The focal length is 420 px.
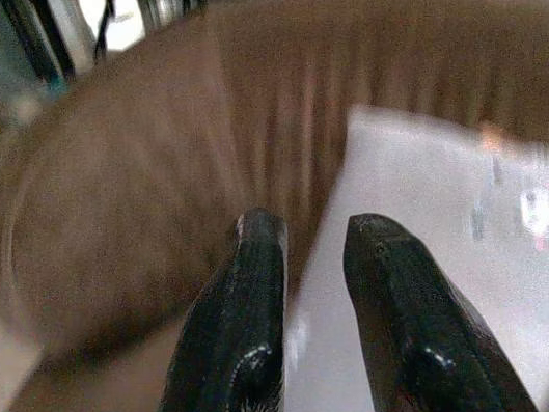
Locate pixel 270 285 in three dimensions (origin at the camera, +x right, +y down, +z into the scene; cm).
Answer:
(-0.1, 1.3, 6.8)

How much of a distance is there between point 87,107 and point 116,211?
11.5 cm

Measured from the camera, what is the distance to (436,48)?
41.4 cm

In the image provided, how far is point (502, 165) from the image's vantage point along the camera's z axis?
1.248 ft

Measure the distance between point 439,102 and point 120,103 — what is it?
337 millimetres

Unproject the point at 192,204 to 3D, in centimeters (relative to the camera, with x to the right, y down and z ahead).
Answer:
(-9.7, -0.1, 49.6)

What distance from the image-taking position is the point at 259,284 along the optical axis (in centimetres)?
6.8

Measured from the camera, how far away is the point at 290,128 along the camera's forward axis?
469 millimetres

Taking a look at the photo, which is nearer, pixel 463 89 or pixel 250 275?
pixel 250 275

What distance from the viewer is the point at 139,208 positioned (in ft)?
1.549

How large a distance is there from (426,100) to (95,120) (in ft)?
1.140

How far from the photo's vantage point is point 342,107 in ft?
1.478

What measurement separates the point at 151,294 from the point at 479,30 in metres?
0.463

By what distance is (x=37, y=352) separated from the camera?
0.464 metres

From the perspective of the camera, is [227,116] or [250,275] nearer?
[250,275]

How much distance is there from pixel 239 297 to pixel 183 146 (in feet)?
1.413

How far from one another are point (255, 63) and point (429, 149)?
0.211m

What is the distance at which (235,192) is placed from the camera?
1.646ft

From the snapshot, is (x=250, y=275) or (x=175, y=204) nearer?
(x=250, y=275)

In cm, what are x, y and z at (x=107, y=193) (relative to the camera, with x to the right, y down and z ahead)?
(-18.0, -1.4, 45.3)

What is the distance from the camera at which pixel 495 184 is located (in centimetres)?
38.0
